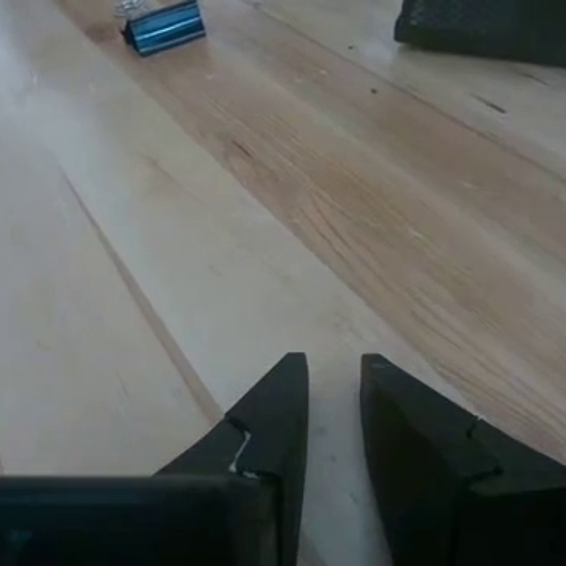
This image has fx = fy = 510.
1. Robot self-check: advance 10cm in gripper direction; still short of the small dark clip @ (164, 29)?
yep
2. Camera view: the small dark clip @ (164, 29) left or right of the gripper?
Left, that's it.
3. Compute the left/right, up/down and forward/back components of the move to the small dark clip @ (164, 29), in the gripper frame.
It's 6.5cm left, 8.2cm up and 15.2cm forward in the gripper's frame.
